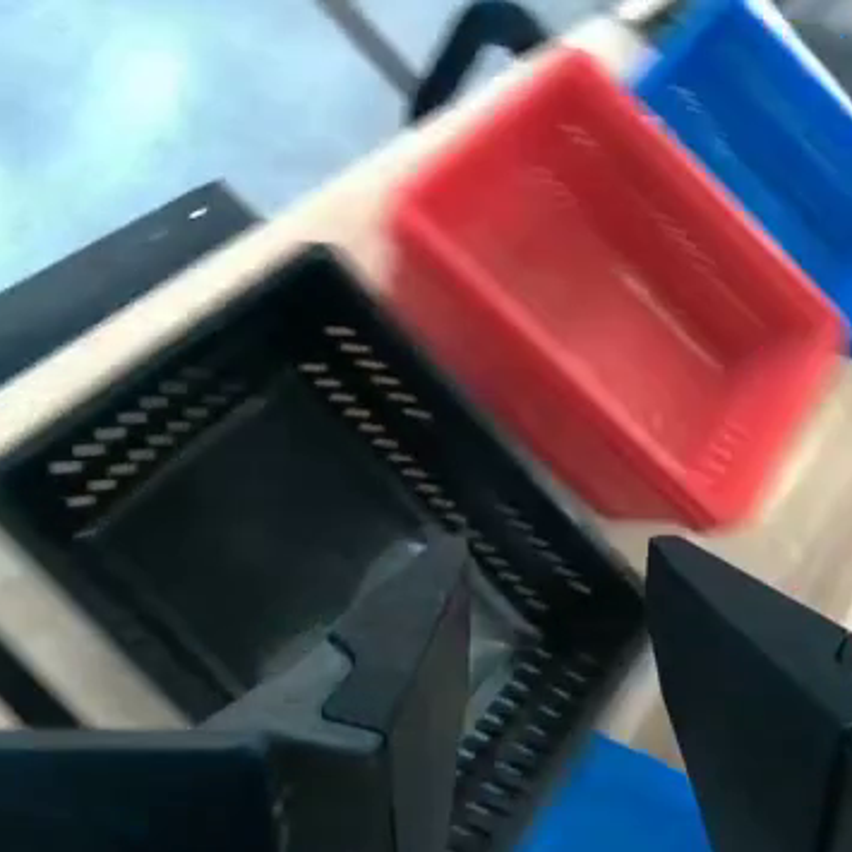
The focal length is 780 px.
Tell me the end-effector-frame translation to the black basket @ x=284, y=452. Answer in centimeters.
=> It's 8.4 cm to the left, 3.9 cm down and 14.9 cm forward in the gripper's frame.
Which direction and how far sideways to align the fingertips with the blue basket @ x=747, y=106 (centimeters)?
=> Just about 11.3 cm to the right.
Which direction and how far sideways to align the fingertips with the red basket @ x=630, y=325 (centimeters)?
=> Just about 4.7 cm to the right.
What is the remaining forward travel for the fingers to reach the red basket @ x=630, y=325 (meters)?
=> About 0.246 m.
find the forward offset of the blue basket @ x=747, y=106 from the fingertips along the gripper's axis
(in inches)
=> 12.9 in or so.
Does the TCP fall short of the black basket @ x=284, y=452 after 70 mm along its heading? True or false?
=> true
